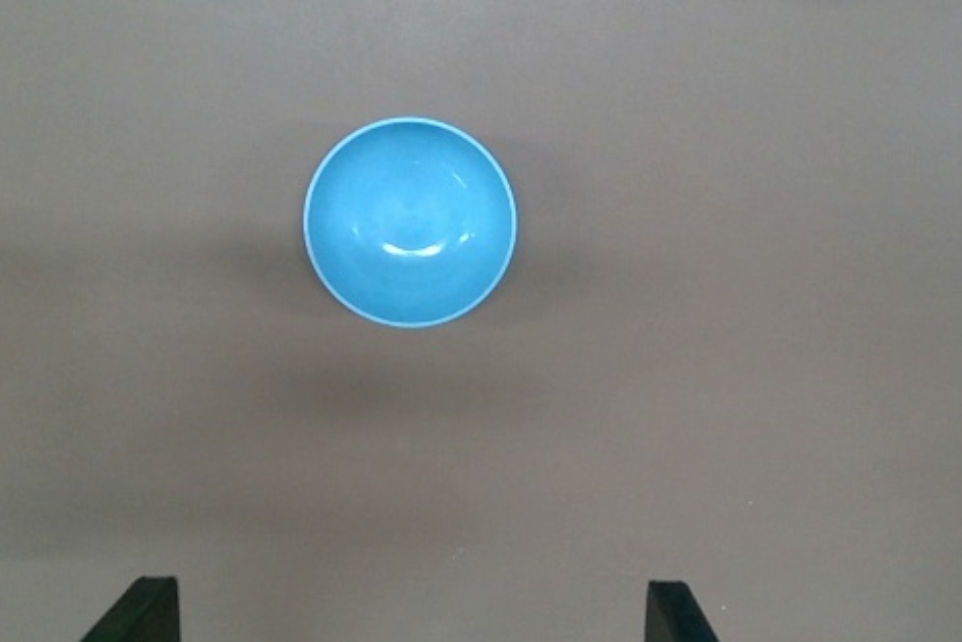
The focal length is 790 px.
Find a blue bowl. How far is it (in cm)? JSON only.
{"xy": [408, 219], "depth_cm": 53.5}
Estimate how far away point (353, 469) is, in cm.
60.0
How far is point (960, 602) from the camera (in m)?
0.681
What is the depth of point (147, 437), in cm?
58.0
